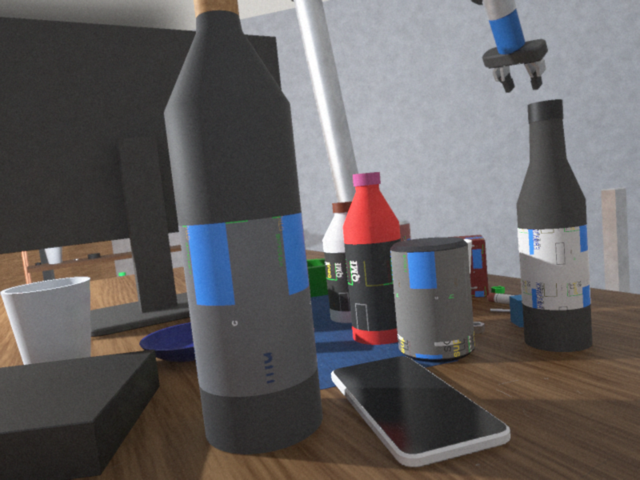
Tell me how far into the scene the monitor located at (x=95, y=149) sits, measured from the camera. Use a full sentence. Judging by eye, the monitor located at (x=95, y=149) is 28.7 in from the camera.
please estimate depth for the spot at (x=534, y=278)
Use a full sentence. The picture puts the spot at (x=534, y=278) at a depth of 17.7 in.
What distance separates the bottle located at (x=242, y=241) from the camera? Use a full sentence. In camera coordinates, the bottle located at (x=242, y=241) has a depth of 12.0 in.
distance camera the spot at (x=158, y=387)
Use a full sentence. From the viewpoint of this photo, the spot at (x=158, y=387) is 17.9 in away.
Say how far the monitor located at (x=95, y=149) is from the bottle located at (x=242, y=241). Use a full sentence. The monitor located at (x=95, y=149) and the bottle located at (x=242, y=241) are 21.0 in apart.
